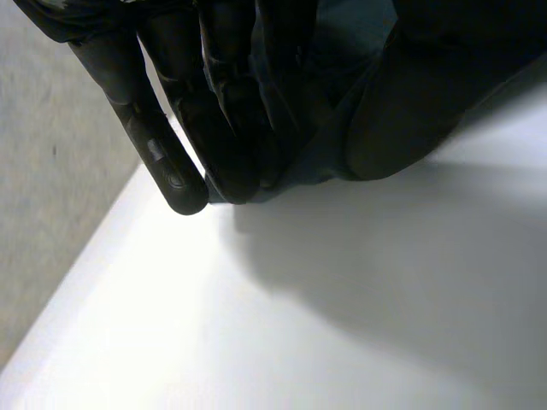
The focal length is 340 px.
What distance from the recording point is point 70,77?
44.4cm

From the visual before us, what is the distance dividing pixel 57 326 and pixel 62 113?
275 millimetres

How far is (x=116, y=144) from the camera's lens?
0.49 meters

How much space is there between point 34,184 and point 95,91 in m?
0.15

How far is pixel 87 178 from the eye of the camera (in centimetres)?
47.6

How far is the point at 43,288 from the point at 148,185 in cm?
22.2

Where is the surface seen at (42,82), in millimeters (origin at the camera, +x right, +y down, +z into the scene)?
(-300, -162, 429)

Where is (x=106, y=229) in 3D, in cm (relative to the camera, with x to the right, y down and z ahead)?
(-23.1, 3.0, 45.9)

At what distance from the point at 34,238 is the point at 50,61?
9.29 inches

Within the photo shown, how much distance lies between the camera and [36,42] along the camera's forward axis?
41.9cm

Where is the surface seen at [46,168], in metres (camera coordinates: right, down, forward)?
(-0.307, -0.053, 0.448)

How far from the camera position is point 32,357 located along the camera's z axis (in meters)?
0.40

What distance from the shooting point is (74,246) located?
48.2 cm

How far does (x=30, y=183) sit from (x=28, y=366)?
228mm

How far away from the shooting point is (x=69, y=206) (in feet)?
1.54

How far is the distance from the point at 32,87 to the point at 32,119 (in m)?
0.04

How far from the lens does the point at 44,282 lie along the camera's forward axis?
18.48 inches

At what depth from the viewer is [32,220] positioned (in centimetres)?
45.0
